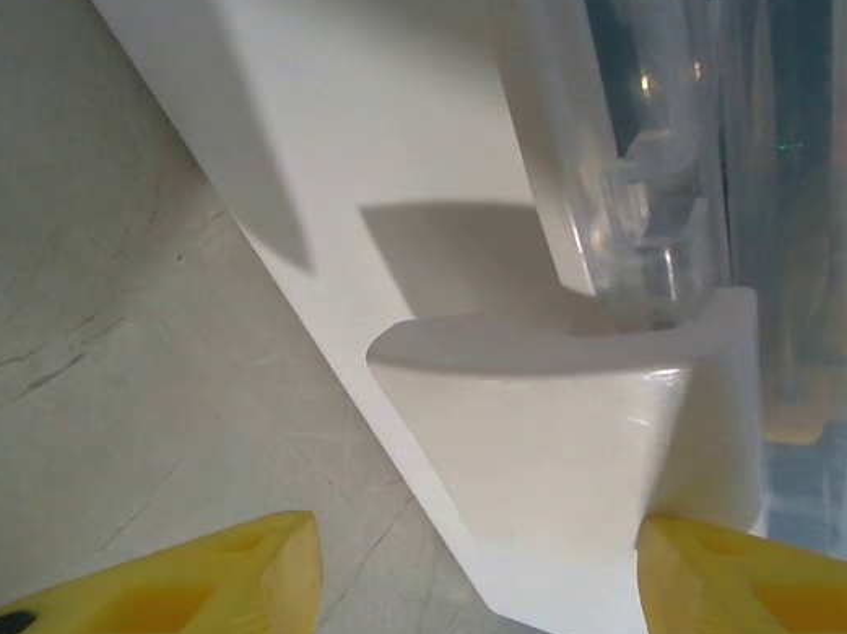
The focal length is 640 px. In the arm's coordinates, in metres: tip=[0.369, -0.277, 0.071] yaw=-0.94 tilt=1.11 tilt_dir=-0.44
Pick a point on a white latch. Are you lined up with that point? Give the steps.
White latch: at (566, 433)
Going straight down, the gripper lands at: (480, 546)
Error right in the picture ≈ -0.006 m (measured parallel to the ground, though from here the point appears right of the landing spot)
Error up in the picture ≈ 0.019 m
Picture right, in the arm's axes = (cos(yaw), sin(yaw)) = (cos(-0.94), sin(-0.94)) = (0.590, -0.808)
Picture up, in the arm's axes = (-sin(yaw), cos(yaw)) = (0.808, 0.590)
Move = error right * picture right + error up * picture up = -0.006 * (0.590, -0.808) + 0.019 * (0.808, 0.590) = (0.012, 0.016) m
Goal = tip + move = (0.369, -0.277) + (0.012, 0.016) = (0.381, -0.261) m
Distance to move = sqrt(0.012^2 + 0.016^2) = 0.02000 m
Lined up (within 0.02 m)? 0.02000 >= 0.02, so no
